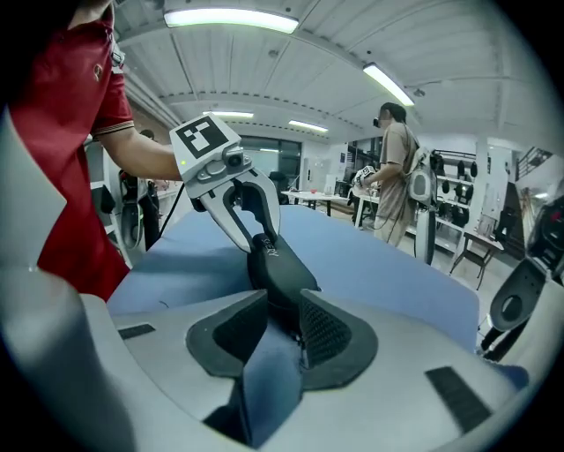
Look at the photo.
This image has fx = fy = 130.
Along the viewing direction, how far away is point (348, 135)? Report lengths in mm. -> From where the picture was taken, point (348, 135) is about 4067 mm away.
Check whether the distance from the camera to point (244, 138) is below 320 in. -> yes
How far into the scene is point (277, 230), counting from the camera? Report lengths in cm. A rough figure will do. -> Along the camera's viewing axis, point (277, 230) is 18 cm out.
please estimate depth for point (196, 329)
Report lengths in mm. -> The distance between the lens and point (196, 329) is 44 mm.
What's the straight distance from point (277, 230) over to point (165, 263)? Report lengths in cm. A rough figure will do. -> The distance separating point (277, 230) and point (165, 263) is roughly 23 cm.
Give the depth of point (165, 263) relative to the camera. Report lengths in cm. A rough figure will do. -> Point (165, 263) lies at roughly 20 cm from the camera.
